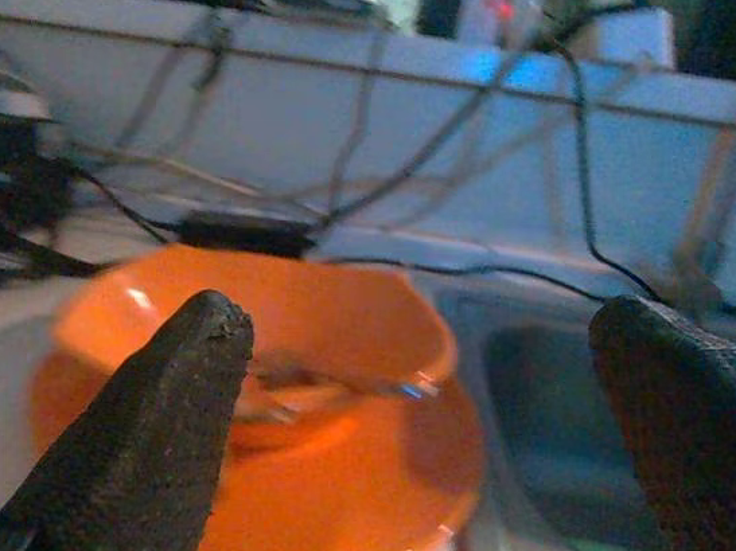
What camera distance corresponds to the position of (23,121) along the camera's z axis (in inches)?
20.80

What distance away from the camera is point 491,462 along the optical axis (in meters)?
0.29

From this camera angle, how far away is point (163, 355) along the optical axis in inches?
2.97

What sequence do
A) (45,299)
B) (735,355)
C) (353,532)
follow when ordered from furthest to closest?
(45,299) → (353,532) → (735,355)

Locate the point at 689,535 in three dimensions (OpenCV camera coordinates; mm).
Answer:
(42, 34, 70)

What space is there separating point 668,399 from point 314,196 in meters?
0.53

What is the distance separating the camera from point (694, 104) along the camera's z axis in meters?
0.52

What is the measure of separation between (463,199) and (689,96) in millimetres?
235

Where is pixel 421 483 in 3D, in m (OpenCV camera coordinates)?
(0.025, 0.099, 0.255)

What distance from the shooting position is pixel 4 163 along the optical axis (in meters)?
0.52

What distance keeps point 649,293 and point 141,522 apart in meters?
0.60

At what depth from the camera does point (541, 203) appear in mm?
570

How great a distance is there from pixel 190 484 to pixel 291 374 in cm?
25.9

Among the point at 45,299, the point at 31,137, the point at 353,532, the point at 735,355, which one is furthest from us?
the point at 31,137

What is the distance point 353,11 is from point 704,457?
1.676 ft

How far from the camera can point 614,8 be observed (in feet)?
1.68

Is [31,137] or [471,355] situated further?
[31,137]

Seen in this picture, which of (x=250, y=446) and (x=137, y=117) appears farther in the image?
(x=137, y=117)

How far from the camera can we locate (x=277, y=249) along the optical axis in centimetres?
56.2

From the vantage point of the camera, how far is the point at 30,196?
1.745ft

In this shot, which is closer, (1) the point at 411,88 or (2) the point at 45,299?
(2) the point at 45,299

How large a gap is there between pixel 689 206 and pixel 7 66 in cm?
73.8

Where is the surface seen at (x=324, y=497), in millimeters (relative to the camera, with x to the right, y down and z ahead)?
(-20, 100, 242)
